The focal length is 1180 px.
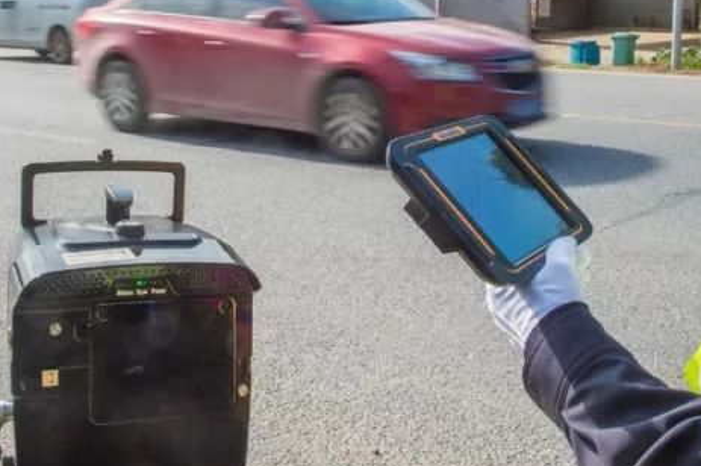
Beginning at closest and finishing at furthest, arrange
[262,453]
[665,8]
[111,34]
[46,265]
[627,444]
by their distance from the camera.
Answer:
[627,444], [46,265], [262,453], [111,34], [665,8]

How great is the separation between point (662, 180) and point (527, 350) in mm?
6906

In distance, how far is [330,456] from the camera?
151 inches

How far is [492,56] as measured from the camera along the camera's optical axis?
8501 mm

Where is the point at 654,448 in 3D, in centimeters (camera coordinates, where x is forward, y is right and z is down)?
(119, 30, 21)

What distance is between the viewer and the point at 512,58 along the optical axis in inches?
338

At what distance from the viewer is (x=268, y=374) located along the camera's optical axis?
4.57 m

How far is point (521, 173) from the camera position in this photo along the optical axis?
146 centimetres

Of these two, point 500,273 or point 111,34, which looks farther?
point 111,34

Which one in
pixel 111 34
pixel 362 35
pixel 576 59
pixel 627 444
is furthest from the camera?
pixel 576 59

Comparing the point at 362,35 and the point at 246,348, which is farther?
the point at 362,35

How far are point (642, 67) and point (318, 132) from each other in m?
12.6

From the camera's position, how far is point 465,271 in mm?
6012

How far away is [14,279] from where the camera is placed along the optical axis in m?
1.81

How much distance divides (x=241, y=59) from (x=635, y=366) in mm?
8475

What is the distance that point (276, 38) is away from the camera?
9.26m

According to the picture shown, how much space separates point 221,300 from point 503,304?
487mm

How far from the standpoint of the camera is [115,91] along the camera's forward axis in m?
10.6

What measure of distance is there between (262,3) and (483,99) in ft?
7.22

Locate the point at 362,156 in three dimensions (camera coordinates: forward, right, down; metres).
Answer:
(8.81, 0.09, -0.57)

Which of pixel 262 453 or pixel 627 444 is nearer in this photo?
pixel 627 444

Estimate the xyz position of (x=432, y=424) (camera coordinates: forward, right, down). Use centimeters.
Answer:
(407, 28, 65)

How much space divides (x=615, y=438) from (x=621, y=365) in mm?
94
